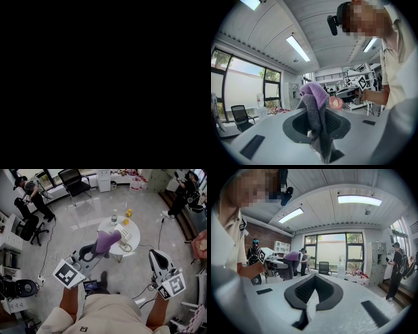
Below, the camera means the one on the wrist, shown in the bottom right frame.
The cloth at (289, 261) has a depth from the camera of 0.21 metres.
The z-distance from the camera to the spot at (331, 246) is 2.75 metres.
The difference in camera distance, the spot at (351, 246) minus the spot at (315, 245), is -0.87 metres.
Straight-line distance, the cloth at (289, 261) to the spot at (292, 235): 3.62 metres.
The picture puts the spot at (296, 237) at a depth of 3.47 metres.
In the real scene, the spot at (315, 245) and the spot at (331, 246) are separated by 1.02 metres, point to point.
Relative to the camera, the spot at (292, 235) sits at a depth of 3.30 metres.
